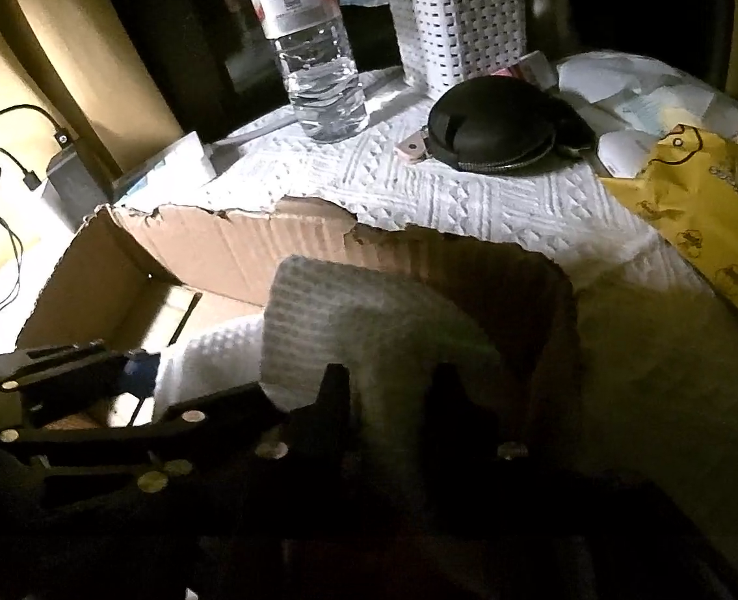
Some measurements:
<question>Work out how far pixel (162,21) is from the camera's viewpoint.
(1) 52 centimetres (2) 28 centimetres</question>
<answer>2</answer>
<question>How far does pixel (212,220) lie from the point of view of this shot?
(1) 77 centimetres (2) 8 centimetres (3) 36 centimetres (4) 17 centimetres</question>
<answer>4</answer>
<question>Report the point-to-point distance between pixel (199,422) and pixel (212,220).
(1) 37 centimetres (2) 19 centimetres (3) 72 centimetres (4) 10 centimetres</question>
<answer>4</answer>
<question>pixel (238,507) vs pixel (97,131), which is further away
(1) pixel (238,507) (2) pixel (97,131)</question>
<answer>2</answer>
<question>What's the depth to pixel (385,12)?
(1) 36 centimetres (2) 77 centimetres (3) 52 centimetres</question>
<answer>1</answer>
